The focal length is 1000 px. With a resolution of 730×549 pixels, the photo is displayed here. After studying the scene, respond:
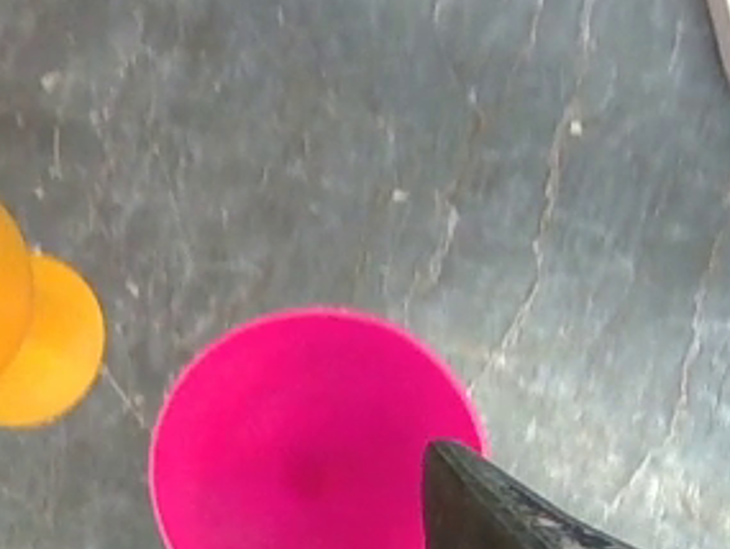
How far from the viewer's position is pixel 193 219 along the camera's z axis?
16.69 inches

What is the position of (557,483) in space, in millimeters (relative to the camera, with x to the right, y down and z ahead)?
(75, 84, 412)

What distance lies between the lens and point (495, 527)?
11.1 cm

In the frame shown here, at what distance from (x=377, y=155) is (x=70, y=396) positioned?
0.165 metres

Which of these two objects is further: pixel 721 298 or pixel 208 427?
pixel 721 298

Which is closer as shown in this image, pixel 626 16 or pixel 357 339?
pixel 357 339

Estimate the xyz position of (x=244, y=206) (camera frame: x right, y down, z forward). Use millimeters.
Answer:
(-52, -29, 426)

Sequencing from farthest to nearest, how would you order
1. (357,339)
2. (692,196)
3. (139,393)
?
(692,196)
(139,393)
(357,339)

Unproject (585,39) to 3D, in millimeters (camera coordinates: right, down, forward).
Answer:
(92, -99, 451)

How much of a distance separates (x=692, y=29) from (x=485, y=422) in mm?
190

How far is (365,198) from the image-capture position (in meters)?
0.431

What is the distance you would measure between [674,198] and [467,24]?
0.373 ft

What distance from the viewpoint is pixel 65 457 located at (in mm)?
400

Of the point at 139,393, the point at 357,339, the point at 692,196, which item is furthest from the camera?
the point at 692,196

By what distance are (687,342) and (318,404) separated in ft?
0.622

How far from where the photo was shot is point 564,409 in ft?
1.373

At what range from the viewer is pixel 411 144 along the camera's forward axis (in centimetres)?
43.7

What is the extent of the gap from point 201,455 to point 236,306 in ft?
0.451

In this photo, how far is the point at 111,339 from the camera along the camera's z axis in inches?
16.18

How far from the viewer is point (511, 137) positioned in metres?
0.440

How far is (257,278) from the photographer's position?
421 mm

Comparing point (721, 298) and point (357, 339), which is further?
point (721, 298)

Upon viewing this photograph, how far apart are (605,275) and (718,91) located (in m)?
0.093
